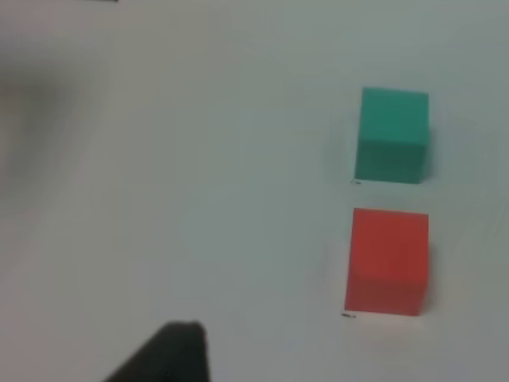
Measure how far the teal block seen at (393,132) is from the gripper's fingertips. Answer in a sentence.
Answer: That's about 300 mm.
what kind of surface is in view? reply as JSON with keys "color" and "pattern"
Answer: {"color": "light grey", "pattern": "plain"}
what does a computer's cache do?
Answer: It keeps recently or often used data close at hand so it can be fetched faster.
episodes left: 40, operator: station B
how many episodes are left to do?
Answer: There are 40 episodes left.
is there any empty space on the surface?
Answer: Yes, plenty.
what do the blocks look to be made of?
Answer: They look like smooth plastic or painted wood, but it's hard to be sure.
How close are the fingertips to the red block seen at (390,261), distance-wise? Tell me briefly.
Answer: Around 246 mm, I'd say.
